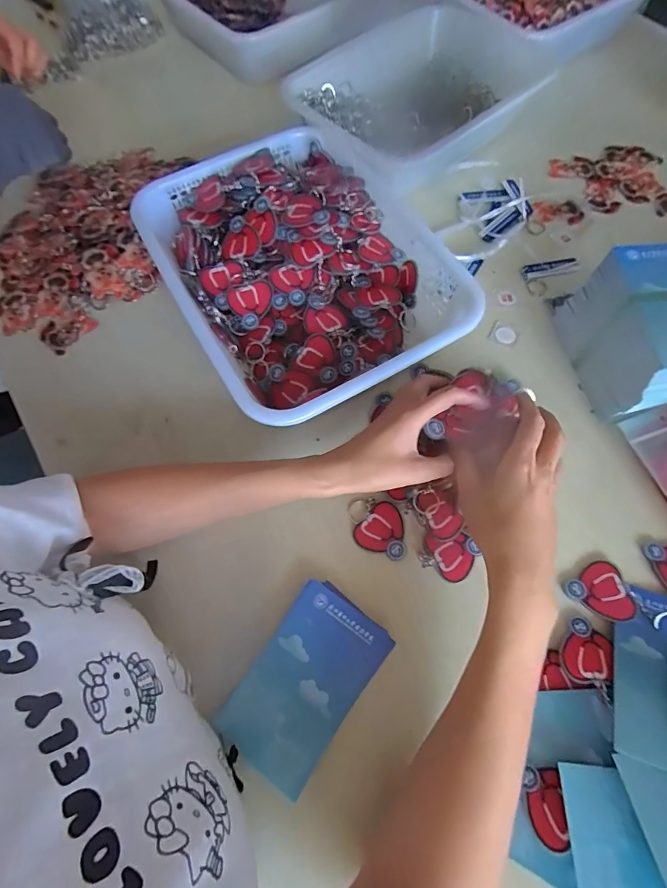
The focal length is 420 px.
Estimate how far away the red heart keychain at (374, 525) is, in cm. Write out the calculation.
Edges: (388, 498), (388, 558)
Actual size: about 5.7 cm
Size in pixels = 558 - 498 = 60 px
Depth = focal length * actual size / size in pixels = 420 * 5.7 / 60 = 39.9 cm
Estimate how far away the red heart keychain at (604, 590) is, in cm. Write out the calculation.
Edges: (585, 566), (627, 620)
Actual size: about 6.1 cm
Size in pixels = sqrt((627 - 585)^2 + (620 - 566)^2) = 68 px
Depth = focal length * actual size / size in pixels = 420 * 6.1 / 68 = 37.7 cm
